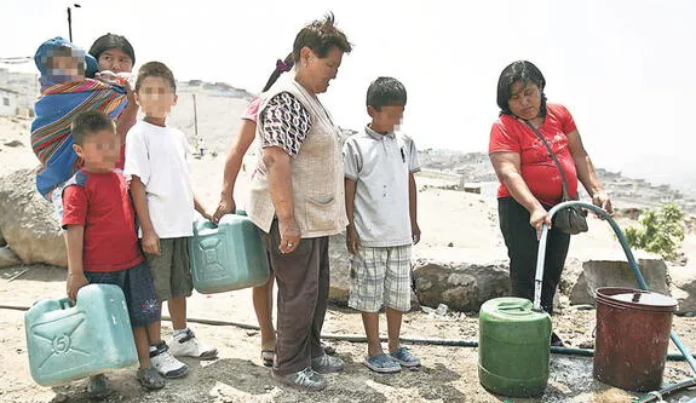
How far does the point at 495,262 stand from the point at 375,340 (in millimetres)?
1848

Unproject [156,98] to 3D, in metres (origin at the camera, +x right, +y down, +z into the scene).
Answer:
(-1.06, -0.57, 3.20)

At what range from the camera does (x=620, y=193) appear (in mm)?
75911

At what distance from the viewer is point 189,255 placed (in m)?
3.40

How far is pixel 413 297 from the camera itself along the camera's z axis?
16.5 feet

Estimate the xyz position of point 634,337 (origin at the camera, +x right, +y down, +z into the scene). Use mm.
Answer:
(1628, 769, 3241)

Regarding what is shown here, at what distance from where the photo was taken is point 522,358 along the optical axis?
121 inches

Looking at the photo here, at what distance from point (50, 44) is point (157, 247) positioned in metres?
1.23

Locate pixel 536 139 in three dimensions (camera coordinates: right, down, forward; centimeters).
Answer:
(119, -39, 360)

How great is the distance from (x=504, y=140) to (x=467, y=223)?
9.87m

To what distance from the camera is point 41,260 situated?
5.77 meters

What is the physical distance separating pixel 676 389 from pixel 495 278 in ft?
6.06

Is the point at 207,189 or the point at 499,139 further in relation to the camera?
the point at 207,189

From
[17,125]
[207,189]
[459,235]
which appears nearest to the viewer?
[459,235]

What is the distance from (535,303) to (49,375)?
249 centimetres

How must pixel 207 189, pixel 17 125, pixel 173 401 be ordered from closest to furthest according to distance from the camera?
1. pixel 173 401
2. pixel 207 189
3. pixel 17 125

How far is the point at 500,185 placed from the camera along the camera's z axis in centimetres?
376

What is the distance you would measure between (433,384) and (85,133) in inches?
92.7

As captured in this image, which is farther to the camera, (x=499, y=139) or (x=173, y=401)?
(x=499, y=139)

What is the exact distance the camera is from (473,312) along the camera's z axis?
4986mm

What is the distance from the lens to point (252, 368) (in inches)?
136

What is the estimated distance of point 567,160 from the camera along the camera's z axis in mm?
3669

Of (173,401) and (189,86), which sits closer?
(173,401)
